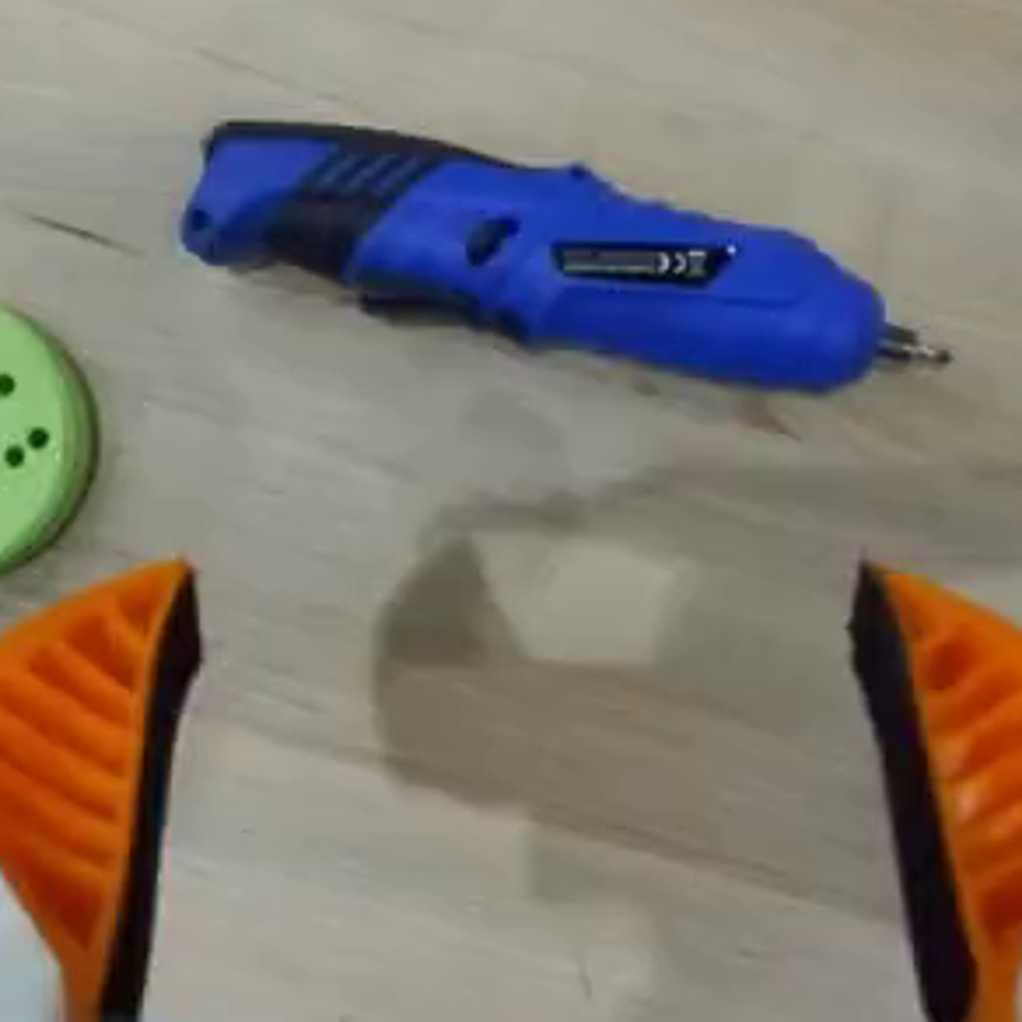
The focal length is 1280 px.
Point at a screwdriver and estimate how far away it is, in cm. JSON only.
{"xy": [544, 260], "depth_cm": 35.9}
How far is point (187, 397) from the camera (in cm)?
40.3
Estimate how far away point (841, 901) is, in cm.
40.1
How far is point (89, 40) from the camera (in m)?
0.40
